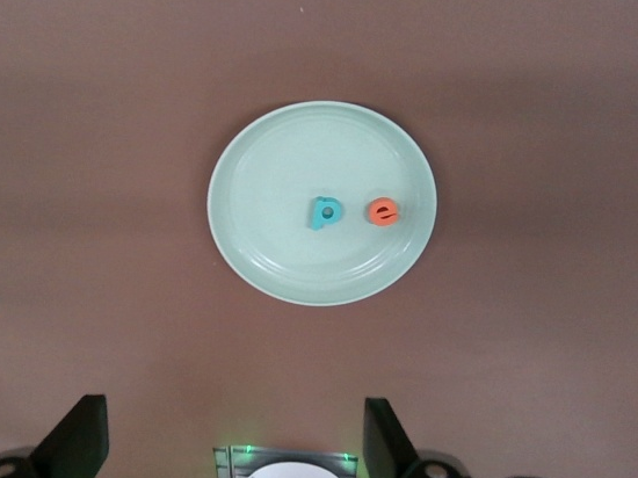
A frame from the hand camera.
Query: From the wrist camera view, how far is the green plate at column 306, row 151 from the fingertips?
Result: roughly 266mm
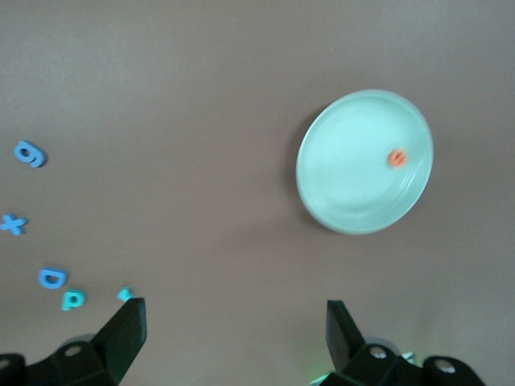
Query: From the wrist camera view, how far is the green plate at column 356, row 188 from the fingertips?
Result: roughly 339mm
